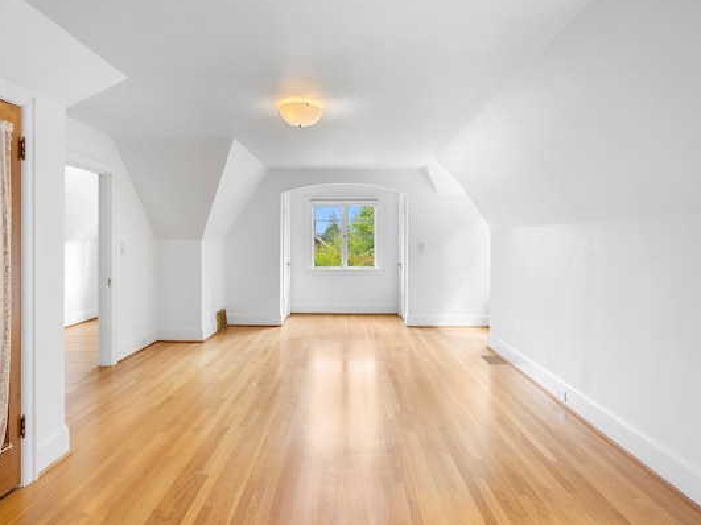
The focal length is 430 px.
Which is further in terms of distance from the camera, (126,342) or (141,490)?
(126,342)

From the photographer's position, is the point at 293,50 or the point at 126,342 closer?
the point at 293,50

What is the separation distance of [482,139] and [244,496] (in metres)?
3.37

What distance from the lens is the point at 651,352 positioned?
259 centimetres

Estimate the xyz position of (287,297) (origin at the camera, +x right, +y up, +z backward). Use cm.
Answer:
(-112, -61, -763)

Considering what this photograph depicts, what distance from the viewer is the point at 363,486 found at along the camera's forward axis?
241 centimetres

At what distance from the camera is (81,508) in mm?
2212

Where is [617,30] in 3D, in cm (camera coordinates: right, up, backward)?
(121, 105, -189)

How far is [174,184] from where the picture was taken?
498cm

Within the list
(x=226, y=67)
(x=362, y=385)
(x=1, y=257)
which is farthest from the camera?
(x=362, y=385)

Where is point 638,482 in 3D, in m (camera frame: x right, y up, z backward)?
(1.61, -1.23, -2.44)

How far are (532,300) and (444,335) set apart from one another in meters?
2.11

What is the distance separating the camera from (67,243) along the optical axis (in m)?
7.18

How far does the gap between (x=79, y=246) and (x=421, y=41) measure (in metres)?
7.28

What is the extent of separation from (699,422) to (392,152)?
395 cm

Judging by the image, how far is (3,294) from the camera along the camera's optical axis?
2.21 meters

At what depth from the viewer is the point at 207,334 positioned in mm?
5992

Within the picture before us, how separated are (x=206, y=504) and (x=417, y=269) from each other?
5.00 m

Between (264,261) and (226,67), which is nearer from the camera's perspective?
(226,67)

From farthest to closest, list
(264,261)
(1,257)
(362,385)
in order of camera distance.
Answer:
1. (264,261)
2. (362,385)
3. (1,257)

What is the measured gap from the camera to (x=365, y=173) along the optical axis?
257 inches

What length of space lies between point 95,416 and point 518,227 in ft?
14.0

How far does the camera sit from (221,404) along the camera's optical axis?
360cm
